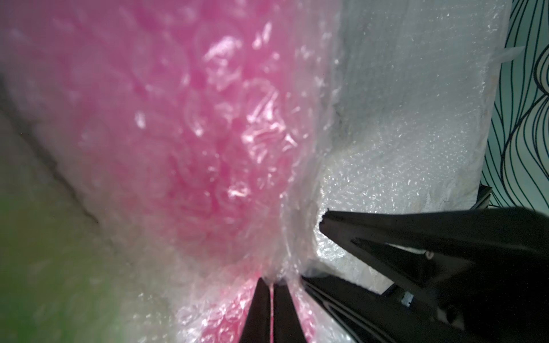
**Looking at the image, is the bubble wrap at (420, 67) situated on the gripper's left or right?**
The bubble wrap at (420, 67)? right.

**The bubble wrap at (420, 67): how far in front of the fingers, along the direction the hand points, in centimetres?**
Approx. 16.7 centimetres.

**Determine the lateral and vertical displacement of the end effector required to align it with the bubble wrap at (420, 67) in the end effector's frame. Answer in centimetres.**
The gripper should go 15.9 centimetres to the right and 9.1 centimetres up.

